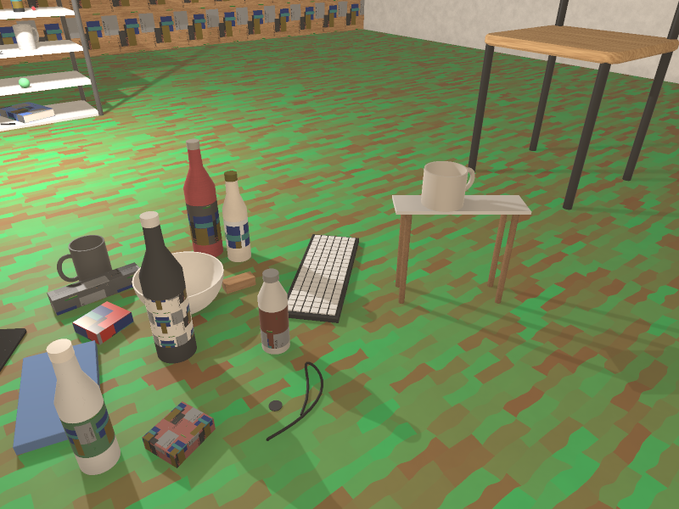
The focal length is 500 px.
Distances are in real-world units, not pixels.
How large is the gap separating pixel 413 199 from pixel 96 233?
0.909 metres

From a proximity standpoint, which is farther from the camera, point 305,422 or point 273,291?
point 273,291

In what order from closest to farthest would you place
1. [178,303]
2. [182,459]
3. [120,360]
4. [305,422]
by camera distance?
[182,459], [305,422], [178,303], [120,360]

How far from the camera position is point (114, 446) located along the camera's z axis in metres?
0.775

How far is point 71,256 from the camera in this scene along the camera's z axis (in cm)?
114.5

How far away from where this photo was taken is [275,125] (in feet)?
7.535

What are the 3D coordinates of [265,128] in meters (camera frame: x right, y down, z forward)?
(-0.332, -0.563, 2.252)

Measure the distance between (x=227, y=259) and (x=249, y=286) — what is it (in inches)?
5.78

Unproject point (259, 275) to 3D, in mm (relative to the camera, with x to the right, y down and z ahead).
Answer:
(-197, 51, 1240)

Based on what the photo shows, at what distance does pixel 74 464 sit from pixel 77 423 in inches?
4.83

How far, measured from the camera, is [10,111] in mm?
2294

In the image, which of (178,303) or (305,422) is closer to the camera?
(305,422)

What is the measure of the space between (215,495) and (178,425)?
132mm

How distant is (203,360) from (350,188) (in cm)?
88.0

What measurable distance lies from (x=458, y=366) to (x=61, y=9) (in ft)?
7.717

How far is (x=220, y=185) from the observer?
5.605 feet

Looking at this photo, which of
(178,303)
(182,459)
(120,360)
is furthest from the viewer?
(120,360)

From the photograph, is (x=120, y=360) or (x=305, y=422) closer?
(x=305, y=422)

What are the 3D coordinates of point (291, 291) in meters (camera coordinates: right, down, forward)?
(-0.110, 0.085, 1.158)

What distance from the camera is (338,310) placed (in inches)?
43.19

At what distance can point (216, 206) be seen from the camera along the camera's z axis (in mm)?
1258

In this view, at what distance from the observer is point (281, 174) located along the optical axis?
5.892 feet

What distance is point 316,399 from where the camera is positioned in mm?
894
